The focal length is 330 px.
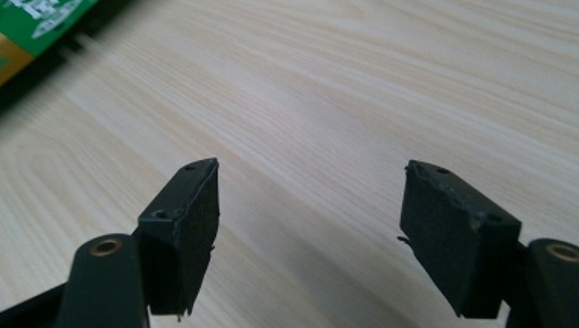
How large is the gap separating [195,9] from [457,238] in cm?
19.6

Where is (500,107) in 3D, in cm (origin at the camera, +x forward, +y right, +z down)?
(14.3, 9.0, -2.4)

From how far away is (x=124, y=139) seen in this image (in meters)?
0.166

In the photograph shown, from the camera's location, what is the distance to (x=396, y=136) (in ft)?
0.473

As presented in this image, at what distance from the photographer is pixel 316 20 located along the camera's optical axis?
18.2cm

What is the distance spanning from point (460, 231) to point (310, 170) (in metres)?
0.077

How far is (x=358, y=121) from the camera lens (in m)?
0.150

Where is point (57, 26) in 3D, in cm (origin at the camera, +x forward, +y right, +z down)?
(19.3, -14.1, -8.3)

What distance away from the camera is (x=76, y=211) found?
151mm

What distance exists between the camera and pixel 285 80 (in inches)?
6.57

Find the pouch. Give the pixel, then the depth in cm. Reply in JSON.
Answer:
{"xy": [9, 11], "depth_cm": 21.6}

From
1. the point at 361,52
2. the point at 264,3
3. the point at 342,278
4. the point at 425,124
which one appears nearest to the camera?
the point at 342,278

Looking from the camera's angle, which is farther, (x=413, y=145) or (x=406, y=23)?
(x=406, y=23)

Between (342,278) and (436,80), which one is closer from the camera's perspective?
(342,278)

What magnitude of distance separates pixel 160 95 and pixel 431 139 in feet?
0.448

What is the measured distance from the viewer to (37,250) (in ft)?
0.477

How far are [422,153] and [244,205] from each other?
0.078 metres

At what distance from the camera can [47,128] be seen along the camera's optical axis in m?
0.178
